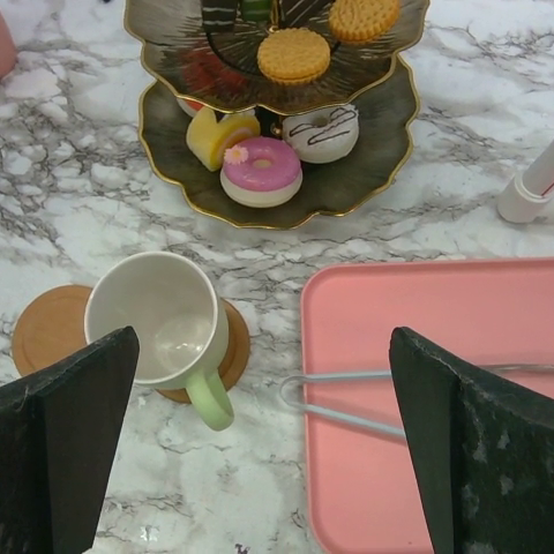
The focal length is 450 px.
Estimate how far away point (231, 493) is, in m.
0.335
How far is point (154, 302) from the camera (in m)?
0.328
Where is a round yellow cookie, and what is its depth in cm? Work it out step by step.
Location: (293, 57)
Endpoints: (257, 56), (329, 56)
Size in the image = 329 - 257 = 72 px
Real size ≈ 4.7 cm
Distance from the camera = focal length · real size / size in the image = 450 · 4.7 / 72 = 29.4 cm
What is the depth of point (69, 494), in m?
0.104
